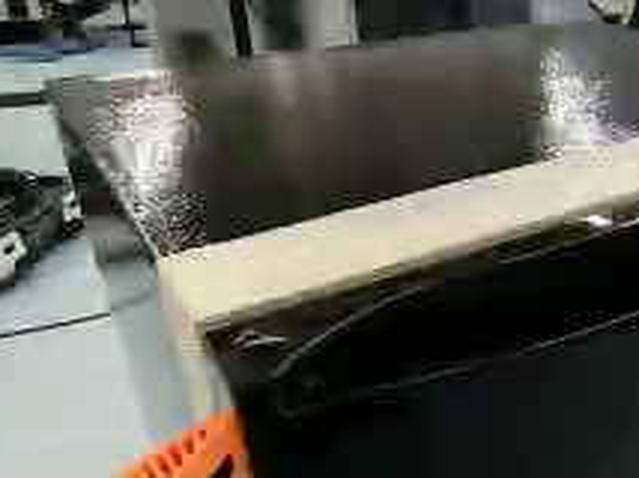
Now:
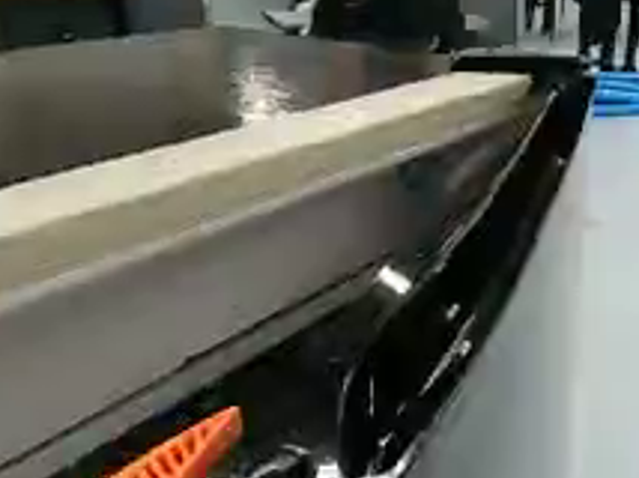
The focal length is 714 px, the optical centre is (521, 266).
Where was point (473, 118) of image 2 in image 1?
out of view
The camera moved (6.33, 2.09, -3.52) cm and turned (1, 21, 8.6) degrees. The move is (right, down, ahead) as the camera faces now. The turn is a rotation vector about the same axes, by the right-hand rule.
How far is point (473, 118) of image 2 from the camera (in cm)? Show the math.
Same point in image 1: out of view, so can't triangulate
Depth by eye ≈ 45.7 cm
